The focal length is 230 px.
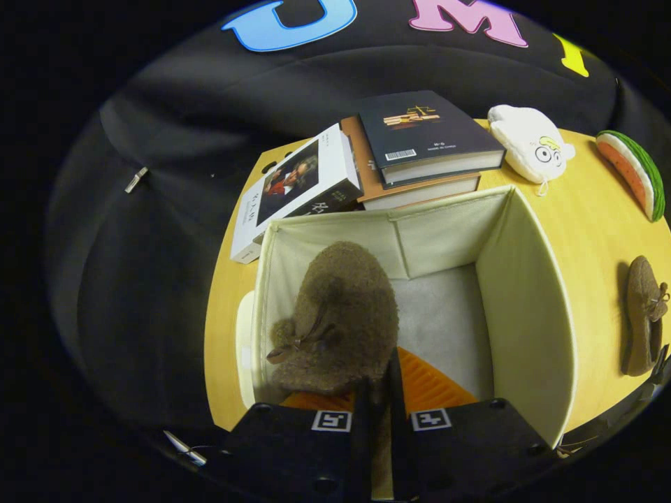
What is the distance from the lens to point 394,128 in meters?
0.266

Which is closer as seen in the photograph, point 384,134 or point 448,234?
point 448,234

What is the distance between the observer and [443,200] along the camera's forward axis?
0.141 meters

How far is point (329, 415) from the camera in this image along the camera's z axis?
0.063m

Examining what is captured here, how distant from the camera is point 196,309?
25.18 inches

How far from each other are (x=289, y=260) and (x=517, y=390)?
243 mm

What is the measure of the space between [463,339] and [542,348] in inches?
5.27

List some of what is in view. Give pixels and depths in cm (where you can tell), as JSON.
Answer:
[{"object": "wooden table", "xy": [597, 230]}, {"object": "fuzzy brown shoe", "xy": [338, 314]}, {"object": "open cream fabric storage box", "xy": [527, 307], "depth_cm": 12.0}, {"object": "watermelon-slice plush", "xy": [635, 171]}, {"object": "white plush toy", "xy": [530, 144], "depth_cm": 22.2}, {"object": "white book", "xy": [299, 189], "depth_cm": 29.8}]

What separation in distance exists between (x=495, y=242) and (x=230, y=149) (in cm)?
72.6

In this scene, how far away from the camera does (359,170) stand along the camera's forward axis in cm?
28.8

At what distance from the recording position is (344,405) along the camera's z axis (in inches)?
3.03

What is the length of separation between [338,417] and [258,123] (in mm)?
703

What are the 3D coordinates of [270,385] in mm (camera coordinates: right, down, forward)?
(-49, 99, 123)

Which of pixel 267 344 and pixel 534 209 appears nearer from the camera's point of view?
pixel 267 344

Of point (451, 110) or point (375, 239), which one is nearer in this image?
point (375, 239)

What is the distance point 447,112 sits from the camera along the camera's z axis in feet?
0.857

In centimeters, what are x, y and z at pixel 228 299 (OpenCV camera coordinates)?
(-20.8, 9.9, 39.5)

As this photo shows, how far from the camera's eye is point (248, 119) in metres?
0.505
